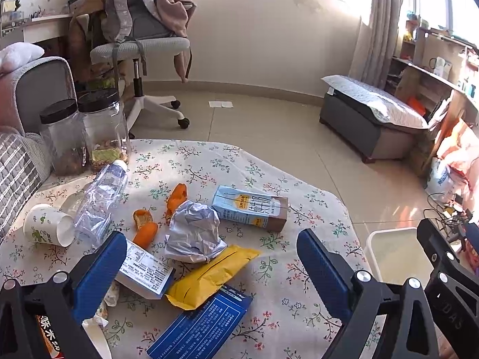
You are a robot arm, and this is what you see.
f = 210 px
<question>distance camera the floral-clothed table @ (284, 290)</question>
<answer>23.6 cm.</answer>
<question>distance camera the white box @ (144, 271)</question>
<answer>22.6 cm.</answer>
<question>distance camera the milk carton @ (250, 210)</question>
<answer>31.2 cm.</answer>
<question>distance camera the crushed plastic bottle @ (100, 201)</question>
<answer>30.1 cm.</answer>
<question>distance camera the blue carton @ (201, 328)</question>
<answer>17.2 cm.</answer>
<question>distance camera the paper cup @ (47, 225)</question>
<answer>23.8 cm.</answer>
